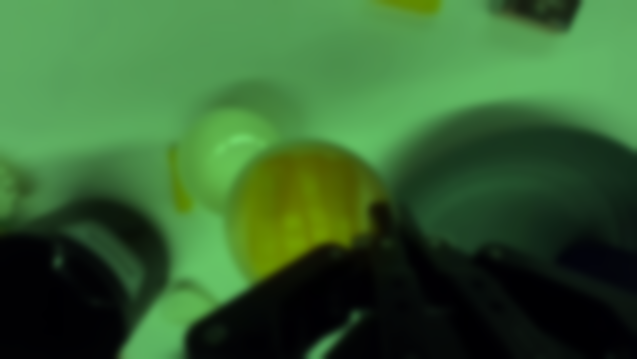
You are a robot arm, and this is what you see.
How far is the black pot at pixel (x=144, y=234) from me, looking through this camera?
11.4 inches.
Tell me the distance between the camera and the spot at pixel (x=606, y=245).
11.2 inches.
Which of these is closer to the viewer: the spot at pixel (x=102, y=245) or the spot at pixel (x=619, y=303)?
The spot at pixel (x=619, y=303).
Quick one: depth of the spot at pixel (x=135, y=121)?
11.3 inches.
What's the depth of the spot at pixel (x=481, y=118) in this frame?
11.0 inches.
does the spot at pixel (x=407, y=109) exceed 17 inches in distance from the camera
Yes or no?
No.
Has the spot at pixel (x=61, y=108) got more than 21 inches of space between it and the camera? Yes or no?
No.
